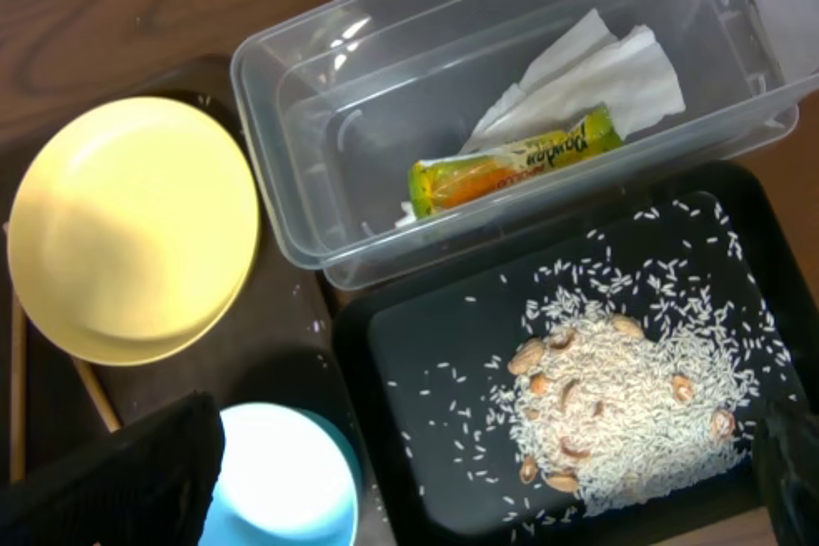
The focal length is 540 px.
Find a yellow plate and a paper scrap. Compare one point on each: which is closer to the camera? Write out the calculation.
Yellow plate: at (134, 230), depth: about 38.6 cm
Paper scrap: at (595, 70), depth: about 33.3 cm
Comparison: 33.3 < 38.6
Answer: paper scrap
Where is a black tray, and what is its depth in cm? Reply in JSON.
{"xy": [438, 347], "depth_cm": 35.2}
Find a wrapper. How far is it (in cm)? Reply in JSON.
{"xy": [520, 165], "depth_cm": 32.7}
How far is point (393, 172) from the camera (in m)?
0.371
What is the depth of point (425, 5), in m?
0.306
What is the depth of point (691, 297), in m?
0.336
